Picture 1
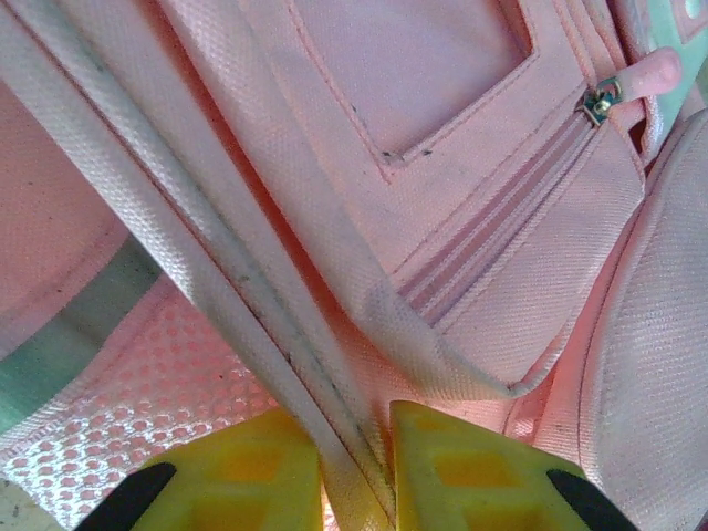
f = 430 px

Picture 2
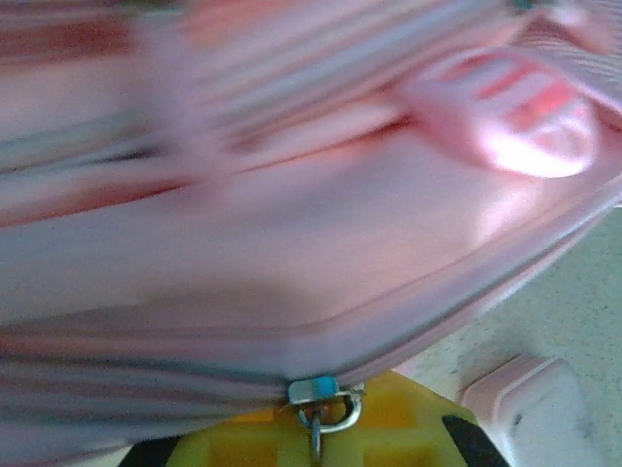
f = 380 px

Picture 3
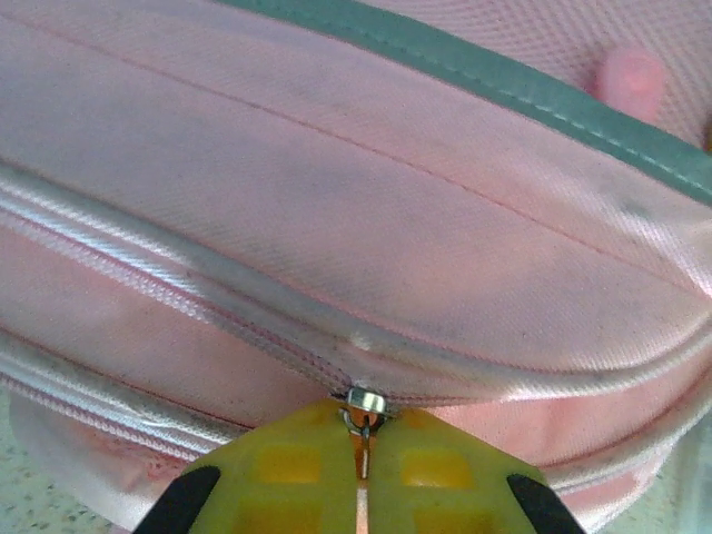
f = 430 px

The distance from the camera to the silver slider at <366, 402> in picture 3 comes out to 7.8cm.
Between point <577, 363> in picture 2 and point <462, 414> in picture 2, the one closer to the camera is point <462, 414> in picture 2.
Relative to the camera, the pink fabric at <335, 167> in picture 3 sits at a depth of 8.4cm.
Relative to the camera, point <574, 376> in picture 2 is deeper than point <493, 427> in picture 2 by 3.6cm.
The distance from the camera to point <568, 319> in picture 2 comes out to 30.3cm.
